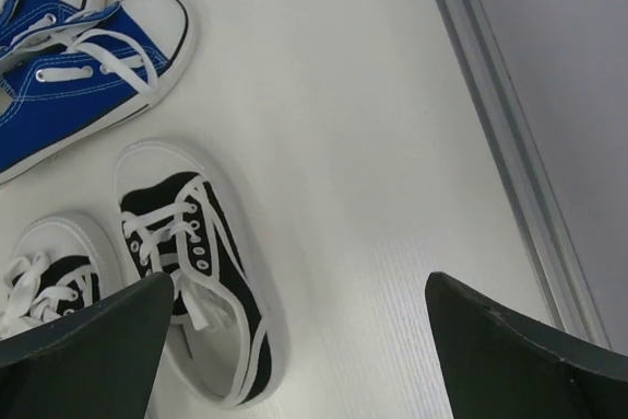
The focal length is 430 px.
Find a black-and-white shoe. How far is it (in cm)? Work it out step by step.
Pixel: (181, 221)
Endpoints: (152, 140), (244, 406)
Apparent span = √((244 - 152)² + (406 - 140)²) = 281 px
Real span ≈ 23.4 cm
Depth = focal length · real span / apparent span = 430 · 23.4 / 281 = 35.8 cm
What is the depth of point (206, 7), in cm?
42.8
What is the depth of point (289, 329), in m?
0.386
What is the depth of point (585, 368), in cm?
7.0
